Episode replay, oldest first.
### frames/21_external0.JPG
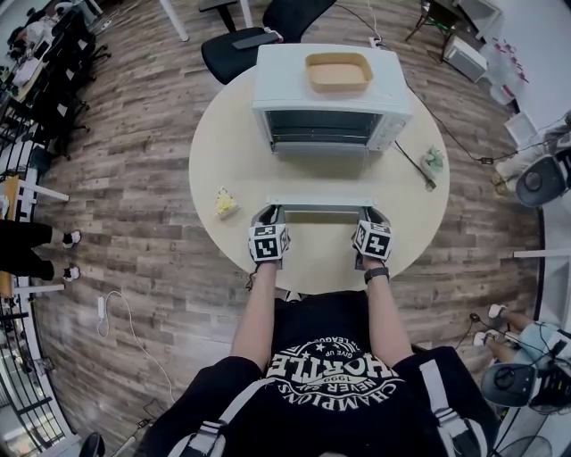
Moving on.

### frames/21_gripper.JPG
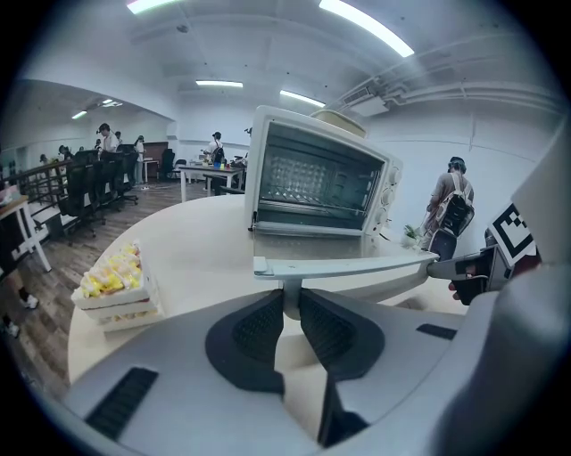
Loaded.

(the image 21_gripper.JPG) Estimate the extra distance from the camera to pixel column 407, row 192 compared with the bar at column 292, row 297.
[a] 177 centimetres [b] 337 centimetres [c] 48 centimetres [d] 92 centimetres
a
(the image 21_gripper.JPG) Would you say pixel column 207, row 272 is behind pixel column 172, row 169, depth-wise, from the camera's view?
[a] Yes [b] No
b
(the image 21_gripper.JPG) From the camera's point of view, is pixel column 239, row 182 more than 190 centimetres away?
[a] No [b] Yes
b
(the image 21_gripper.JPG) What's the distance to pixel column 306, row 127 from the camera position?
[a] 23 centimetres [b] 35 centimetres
a
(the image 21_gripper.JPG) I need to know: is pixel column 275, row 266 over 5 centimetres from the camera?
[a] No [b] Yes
b
